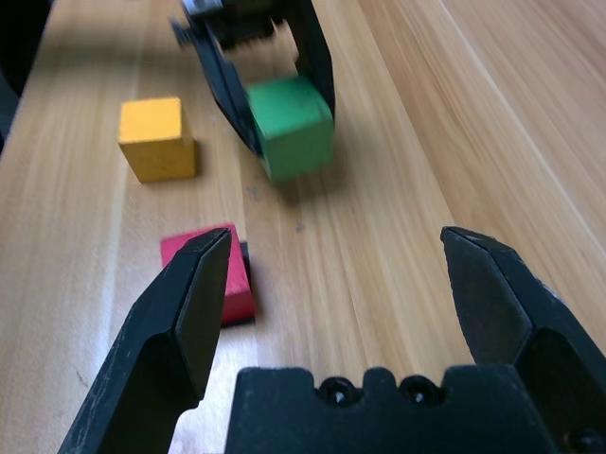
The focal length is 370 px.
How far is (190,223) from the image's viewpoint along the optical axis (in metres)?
0.24

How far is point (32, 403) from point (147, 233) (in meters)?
0.11

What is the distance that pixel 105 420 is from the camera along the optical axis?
2.48 inches

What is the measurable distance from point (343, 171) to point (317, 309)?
0.11m

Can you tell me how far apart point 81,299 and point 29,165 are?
12.0 cm

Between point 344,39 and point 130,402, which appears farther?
point 344,39

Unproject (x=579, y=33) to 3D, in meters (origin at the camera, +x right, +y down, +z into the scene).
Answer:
(0.287, -0.198, 0.377)

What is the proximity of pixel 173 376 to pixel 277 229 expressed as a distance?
0.537 feet

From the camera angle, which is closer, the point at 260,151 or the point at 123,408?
the point at 123,408

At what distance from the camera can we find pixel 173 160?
0.25 meters

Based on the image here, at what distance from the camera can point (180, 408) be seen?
90mm

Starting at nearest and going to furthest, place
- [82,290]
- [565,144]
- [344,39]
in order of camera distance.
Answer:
1. [82,290]
2. [565,144]
3. [344,39]

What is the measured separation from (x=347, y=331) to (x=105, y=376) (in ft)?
0.51

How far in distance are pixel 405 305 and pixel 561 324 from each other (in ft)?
0.48

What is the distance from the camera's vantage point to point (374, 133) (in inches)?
11.61

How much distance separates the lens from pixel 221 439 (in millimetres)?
179

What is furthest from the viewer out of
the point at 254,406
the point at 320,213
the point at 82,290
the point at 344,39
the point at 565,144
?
the point at 344,39

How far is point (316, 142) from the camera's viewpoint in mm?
221

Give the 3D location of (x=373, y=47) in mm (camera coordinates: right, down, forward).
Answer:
(72, -172, 356)

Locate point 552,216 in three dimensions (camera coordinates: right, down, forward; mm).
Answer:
(175, -8, 256)

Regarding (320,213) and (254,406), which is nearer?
(254,406)

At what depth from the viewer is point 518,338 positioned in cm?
7.9

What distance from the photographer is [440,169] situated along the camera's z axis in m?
0.28
